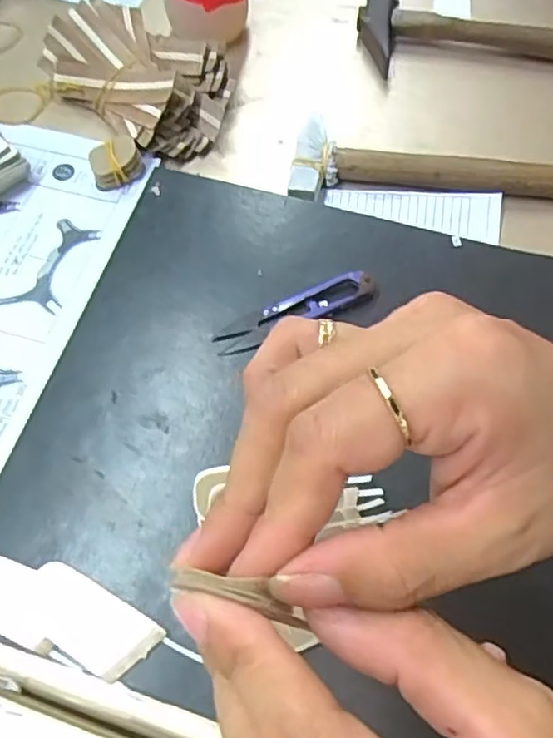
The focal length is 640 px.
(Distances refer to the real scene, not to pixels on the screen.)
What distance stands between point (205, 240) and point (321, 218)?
7.7 cm

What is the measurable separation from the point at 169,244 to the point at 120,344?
0.248 ft

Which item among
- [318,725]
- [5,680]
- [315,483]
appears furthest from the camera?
[5,680]

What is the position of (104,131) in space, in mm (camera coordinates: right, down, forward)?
(-130, -181, 495)

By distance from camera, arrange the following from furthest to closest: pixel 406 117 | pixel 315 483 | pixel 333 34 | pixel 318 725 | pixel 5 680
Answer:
pixel 333 34, pixel 406 117, pixel 5 680, pixel 315 483, pixel 318 725

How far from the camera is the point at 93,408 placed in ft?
1.215

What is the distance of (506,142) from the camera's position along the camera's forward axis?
18.88 inches

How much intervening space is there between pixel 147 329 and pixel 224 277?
0.190 ft

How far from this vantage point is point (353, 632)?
0.484 ft

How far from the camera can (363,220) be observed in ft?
1.369

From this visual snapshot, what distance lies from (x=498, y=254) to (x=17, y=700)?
1.203ft

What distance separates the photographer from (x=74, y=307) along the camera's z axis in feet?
1.388

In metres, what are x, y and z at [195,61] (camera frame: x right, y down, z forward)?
(-0.060, -0.227, 0.477)

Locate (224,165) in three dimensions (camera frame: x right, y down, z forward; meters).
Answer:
(-0.038, -0.149, 0.473)

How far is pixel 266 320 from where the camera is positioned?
38.7cm

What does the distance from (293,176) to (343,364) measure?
12.45 inches

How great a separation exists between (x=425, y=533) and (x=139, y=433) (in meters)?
0.244

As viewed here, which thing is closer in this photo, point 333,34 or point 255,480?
point 255,480

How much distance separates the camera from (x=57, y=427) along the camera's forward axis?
36.5cm

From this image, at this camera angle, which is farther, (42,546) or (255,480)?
(42,546)

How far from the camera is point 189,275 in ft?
1.333

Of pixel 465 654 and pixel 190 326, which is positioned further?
pixel 190 326

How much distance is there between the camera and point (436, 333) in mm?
147
